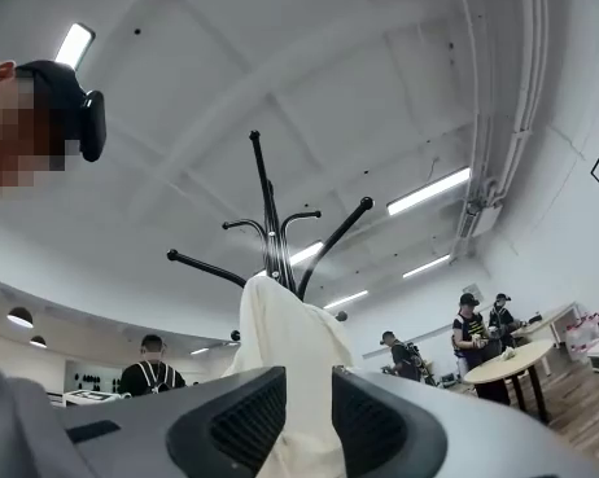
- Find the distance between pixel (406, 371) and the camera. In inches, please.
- 85.1 in
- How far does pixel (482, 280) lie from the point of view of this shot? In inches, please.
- 160.8 in
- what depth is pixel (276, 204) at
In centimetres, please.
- 314.2 cm
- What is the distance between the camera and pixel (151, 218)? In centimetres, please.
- 280.3 cm
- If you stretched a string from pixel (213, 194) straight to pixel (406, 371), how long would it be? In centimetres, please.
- 379.8 cm
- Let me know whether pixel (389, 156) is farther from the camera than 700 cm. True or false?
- false
